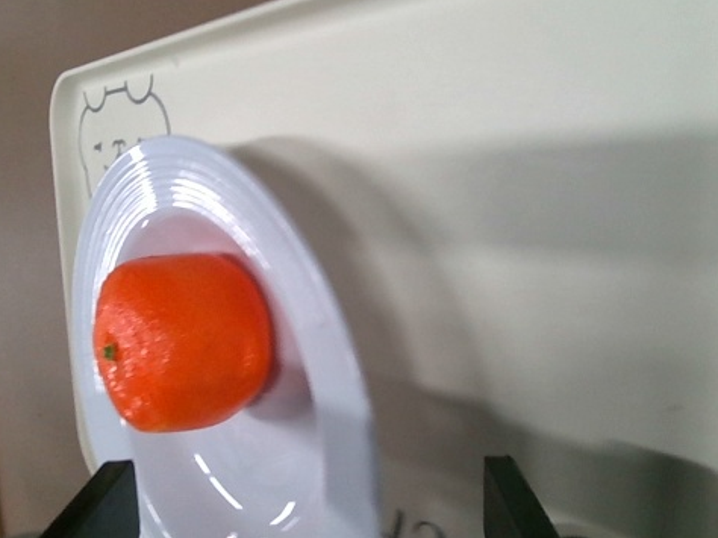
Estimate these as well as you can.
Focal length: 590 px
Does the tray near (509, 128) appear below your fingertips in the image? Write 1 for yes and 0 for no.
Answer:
0.
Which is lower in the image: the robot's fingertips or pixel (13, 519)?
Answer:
Pixel (13, 519).
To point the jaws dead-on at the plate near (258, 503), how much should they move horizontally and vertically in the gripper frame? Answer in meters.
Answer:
Left 0.031 m and down 0.067 m.
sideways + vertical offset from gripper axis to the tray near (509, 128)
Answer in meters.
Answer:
Right 0.055 m and up 0.094 m.
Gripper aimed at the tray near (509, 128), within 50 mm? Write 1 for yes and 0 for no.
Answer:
0
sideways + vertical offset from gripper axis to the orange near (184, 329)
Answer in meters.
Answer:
Left 0.049 m and up 0.026 m.
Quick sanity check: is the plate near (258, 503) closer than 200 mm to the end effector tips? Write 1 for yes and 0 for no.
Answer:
1
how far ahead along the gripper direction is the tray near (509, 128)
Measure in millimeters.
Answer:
Around 10 mm.
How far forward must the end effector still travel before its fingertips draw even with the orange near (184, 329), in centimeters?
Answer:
Around 5.4 cm.
